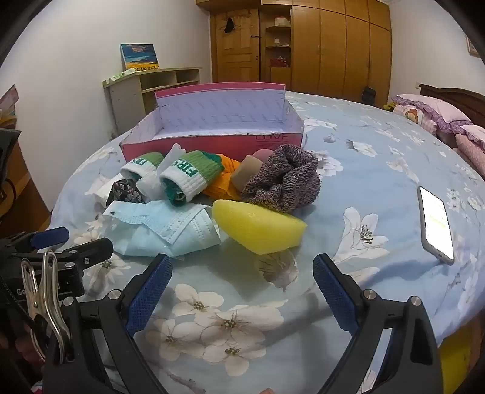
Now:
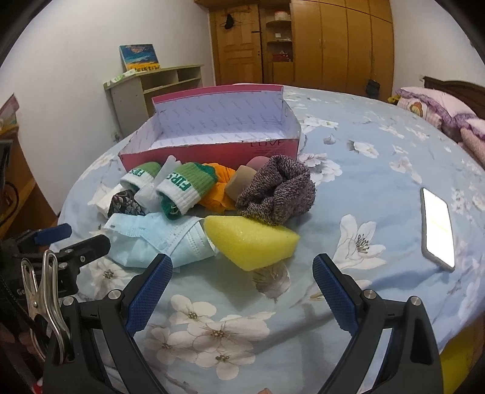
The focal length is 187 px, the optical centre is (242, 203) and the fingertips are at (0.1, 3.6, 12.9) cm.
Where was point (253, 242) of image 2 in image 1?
[266, 225]
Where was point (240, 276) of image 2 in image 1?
[247, 264]
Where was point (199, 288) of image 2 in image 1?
[202, 279]
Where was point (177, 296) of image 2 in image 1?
[181, 285]
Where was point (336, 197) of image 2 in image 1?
[338, 191]
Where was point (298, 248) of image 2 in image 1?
[303, 238]
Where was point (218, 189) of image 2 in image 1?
[223, 178]
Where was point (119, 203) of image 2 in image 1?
[119, 190]
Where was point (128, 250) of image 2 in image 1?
[128, 238]
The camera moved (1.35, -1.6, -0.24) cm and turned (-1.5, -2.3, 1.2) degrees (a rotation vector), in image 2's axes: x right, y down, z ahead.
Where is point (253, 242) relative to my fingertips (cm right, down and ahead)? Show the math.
Same point in image 1: (266, 225)
Lens distortion: small
Corrected for the turn = (266, 225) rotated by (1.5, 2.3, -1.2) degrees = (274, 220)
Shift in y = 220 - 242 = -22 px
Pixels from centre = 220 - 203 = 17 px
Depth = (focal length × move down - pixels from centre × move ahead) / shift = (187 × (-1.6) - 17 × (-0.24)) / (-22) = (-299.2 - (-4.08)) / (-22) = -295.12 / (-22) = 13.4 cm
Right of the camera = (x - centre x) × depth / focal length = (253 - 242) × 13.4 / 187 = 0.8 cm
Down from the camera = (y - centre y) × depth / focal length = (242 - 203) × 13.4 / 187 = 2.8 cm
Offset = (right, down, depth) - fingertips = (0.8, 2.8, 13.4) - (0.1, 3.6, 12.9) = (0.7, -0.8, 0.5) cm
Is that point where the fingertips would close? maybe
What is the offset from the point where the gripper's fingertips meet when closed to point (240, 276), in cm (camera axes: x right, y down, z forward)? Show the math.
Same point in image 1: (247, 264)
Lens distortion: small
Corrected for the turn = (247, 264) rotated by (1.5, 2.3, -1.2) degrees = (256, 259)
Shift in y = 259 - 276 = -17 px
Pixels from centre = 259 - 203 = 56 px
Depth = (focal length × move down - pixels from centre × move ahead) / shift = (187 × (-1.6) - 56 × (-0.24)) / (-17) = (-299.2 - (-13.44)) / (-17) = -285.76 / (-17) = 16.8 cm
Right of the camera ≈ -0.2 cm
Down from the camera ≈ 6.9 cm
Offset = (right, down, depth) - fingertips = (-0.2, 6.9, 16.8) - (0.1, 3.6, 12.9) = (-0.3, 3.3, 3.9) cm
Is that point where the fingertips would close? no
